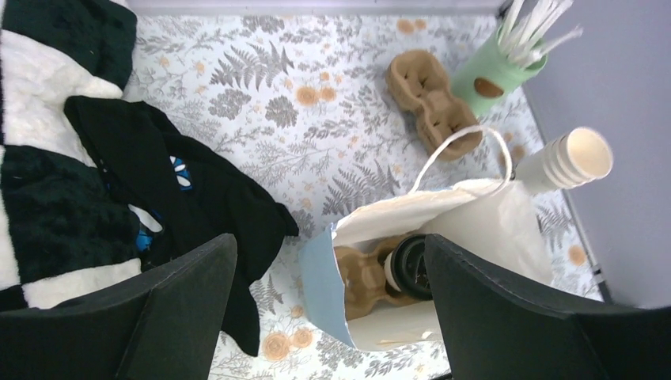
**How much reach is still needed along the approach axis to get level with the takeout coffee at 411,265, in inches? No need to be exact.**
5 in.

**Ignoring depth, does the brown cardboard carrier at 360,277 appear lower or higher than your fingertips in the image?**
Lower.

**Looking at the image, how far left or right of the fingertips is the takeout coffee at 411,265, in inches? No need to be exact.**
Right: 4 in.

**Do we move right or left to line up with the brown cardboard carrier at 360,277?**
Right.

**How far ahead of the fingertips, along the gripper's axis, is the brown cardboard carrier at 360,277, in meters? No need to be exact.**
0.16 m.

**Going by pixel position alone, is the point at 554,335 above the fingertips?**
No.

